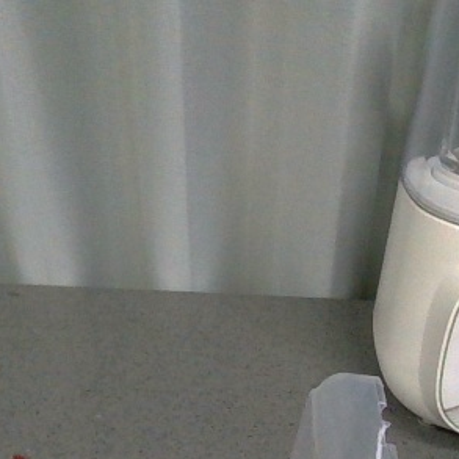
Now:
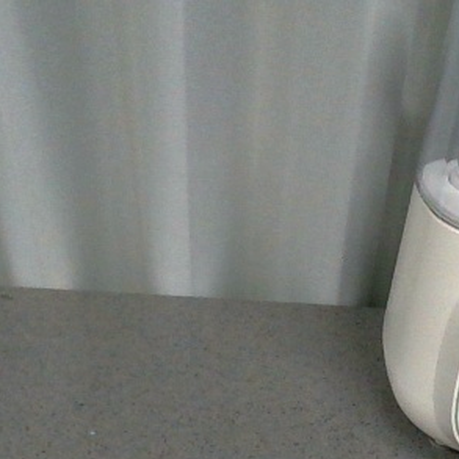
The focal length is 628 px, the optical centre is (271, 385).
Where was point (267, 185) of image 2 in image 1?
[261, 184]
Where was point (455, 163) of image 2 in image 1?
[436, 158]
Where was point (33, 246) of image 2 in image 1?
[39, 245]
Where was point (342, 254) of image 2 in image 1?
[334, 249]
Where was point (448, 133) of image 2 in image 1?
[430, 131]
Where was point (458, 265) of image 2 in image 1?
[439, 251]
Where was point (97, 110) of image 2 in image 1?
[100, 114]
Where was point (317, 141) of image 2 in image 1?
[308, 141]
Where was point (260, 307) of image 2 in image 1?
[257, 301]
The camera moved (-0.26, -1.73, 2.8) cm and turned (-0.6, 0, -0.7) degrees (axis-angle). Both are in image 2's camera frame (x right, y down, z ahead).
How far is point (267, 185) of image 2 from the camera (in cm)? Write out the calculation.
Same point in image 1: (261, 184)
Lens distortion: small
With the camera's turn undone = (261, 184) rotated by (0.6, 0, 0.7) degrees = (263, 177)
Disparity in y = 177 − 185 = -8 px, too small to triangulate
Depth by eye ≈ 60.4 cm
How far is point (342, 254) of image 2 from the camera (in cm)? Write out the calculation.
Same point in image 1: (334, 249)
Lens distortion: small
With the camera's turn undone = (334, 249) rotated by (0.6, 0, 0.7) degrees = (336, 243)
Disparity in y = 243 − 254 = -11 px
Pixels from centre = 243 − 385 = -142 px
Depth = (focal length × move down − pixels from centre × move ahead) ÷ disparity = (628 × (-1.73) − (-142) × 2.8) ÷ (-11) = (-1086.44 − (-397.6)) ÷ (-11) = -688.84 ÷ (-11) = 62.6 cm
